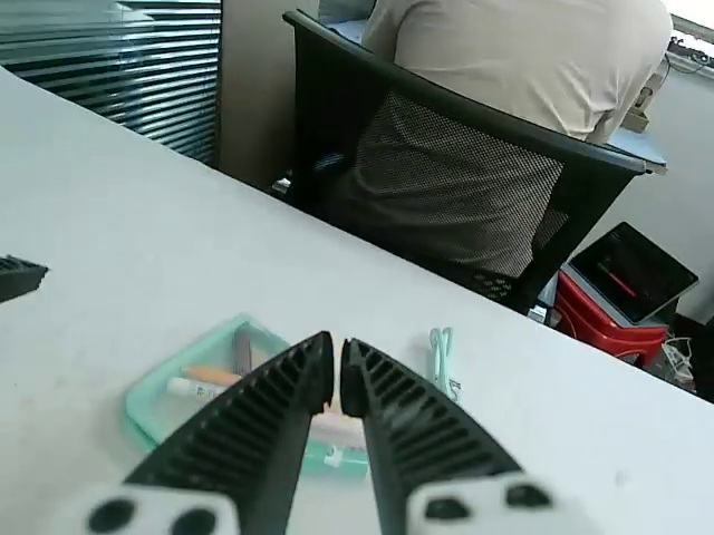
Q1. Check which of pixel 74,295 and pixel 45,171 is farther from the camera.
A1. pixel 45,171

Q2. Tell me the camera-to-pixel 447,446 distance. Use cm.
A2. 9.2

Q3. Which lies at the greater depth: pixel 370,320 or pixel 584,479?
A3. pixel 370,320

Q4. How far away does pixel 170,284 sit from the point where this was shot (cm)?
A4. 43.3

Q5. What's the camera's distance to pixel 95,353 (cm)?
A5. 35.8

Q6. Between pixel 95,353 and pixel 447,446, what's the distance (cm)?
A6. 33.2

